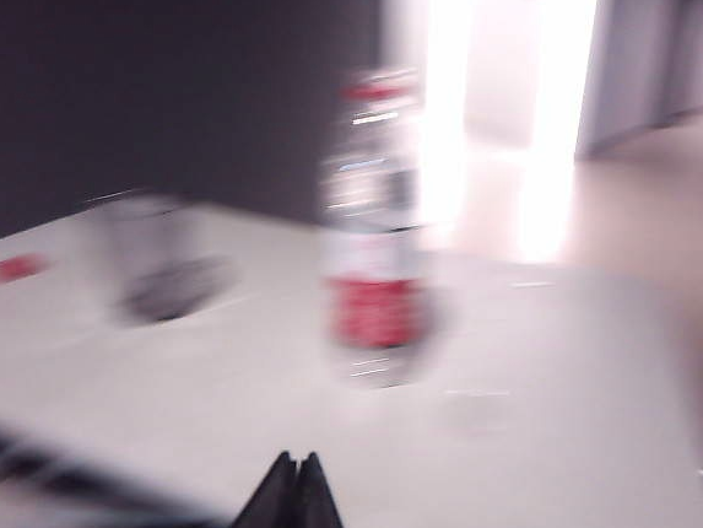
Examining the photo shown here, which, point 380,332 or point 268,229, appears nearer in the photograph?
point 380,332

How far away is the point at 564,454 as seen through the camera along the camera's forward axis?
356 millimetres

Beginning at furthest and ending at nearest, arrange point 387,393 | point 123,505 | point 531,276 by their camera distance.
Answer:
1. point 531,276
2. point 387,393
3. point 123,505

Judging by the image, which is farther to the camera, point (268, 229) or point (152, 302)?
point (268, 229)

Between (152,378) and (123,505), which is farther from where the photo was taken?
(152,378)

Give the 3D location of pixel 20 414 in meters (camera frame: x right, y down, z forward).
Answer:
(-0.221, 0.100, 0.378)

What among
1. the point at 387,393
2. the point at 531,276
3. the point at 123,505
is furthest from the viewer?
the point at 531,276

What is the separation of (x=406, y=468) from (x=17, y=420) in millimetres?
256

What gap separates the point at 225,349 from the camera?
0.462 m

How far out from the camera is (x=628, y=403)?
0.408 metres

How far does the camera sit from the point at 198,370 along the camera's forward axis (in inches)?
17.02

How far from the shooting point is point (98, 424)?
0.372 meters

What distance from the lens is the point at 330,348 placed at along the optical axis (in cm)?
46.7

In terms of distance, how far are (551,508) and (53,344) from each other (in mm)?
390

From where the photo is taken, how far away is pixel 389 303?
38.5cm

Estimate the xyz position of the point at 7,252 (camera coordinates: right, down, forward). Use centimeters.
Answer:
(-38.9, -1.3, 63.8)

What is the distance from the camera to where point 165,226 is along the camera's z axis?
0.461m

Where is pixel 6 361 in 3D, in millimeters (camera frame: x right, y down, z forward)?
(-265, 75, 435)

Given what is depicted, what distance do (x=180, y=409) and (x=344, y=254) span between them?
0.155m

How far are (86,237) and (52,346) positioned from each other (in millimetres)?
265

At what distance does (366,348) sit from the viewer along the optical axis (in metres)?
0.400

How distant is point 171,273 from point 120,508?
21.8 centimetres

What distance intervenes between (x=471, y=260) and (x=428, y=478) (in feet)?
1.192
